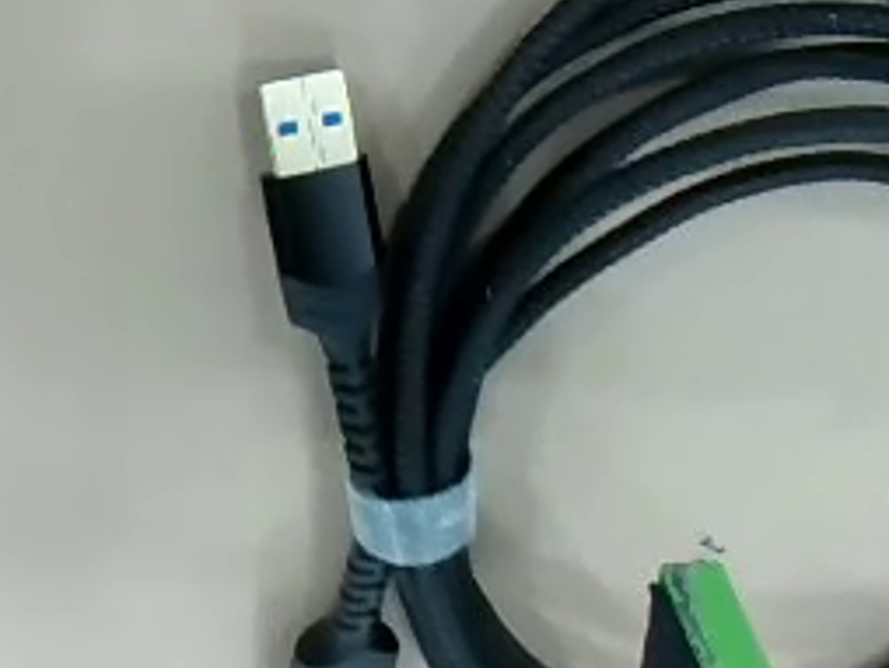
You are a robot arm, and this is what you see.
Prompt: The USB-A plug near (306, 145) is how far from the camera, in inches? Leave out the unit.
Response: 6.5

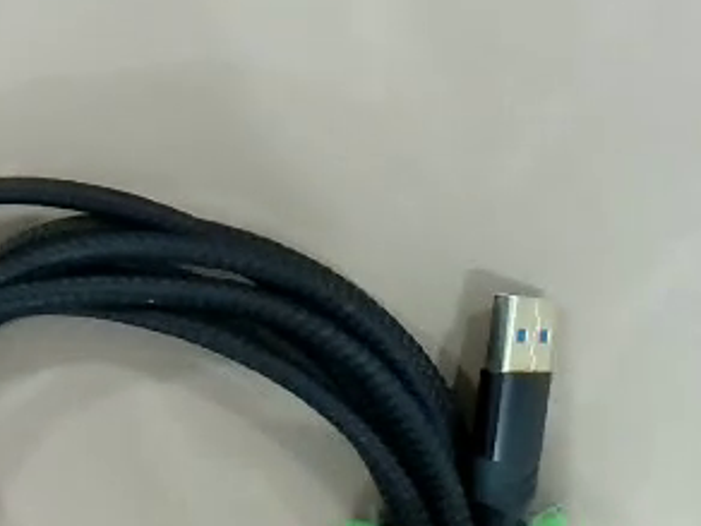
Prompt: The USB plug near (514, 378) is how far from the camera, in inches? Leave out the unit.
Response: 5.2

